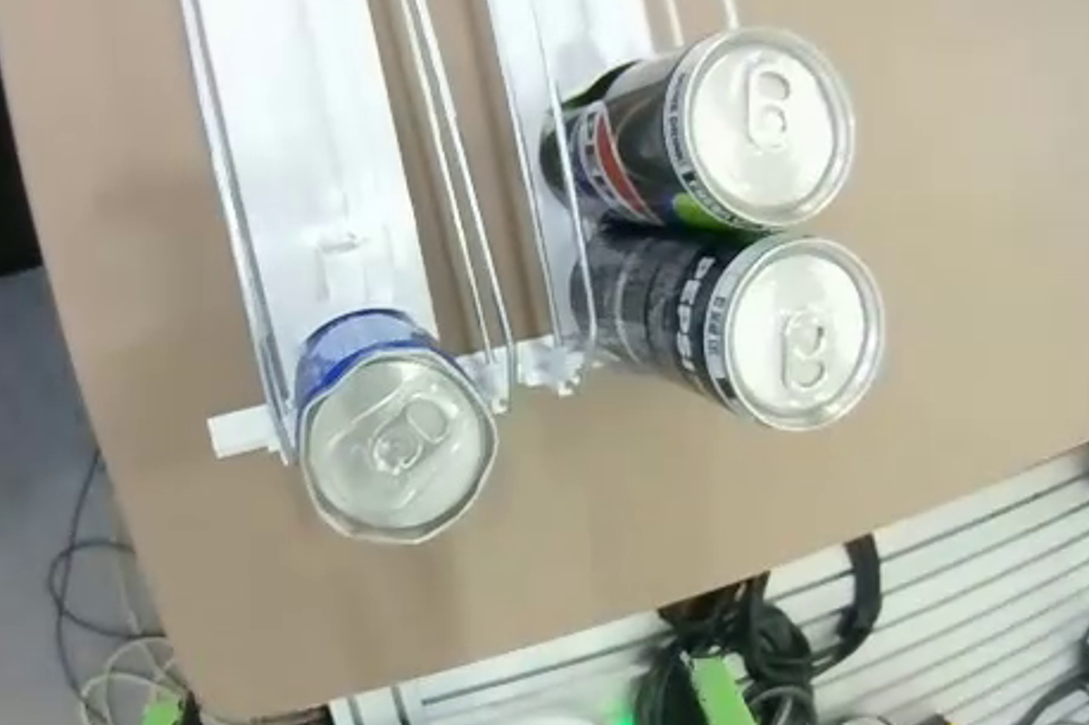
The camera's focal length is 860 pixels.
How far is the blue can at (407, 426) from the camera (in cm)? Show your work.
True size ≈ 5.0 cm
Edge pixels: (298, 426), (493, 426)
Size in pixels = 493 - 298 = 195 px
Depth = focal length × true size / size in pixels = 860 × 5.0 / 195 = 22.1 cm
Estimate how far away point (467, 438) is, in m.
0.222
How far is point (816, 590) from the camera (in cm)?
58.5
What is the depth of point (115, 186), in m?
0.322
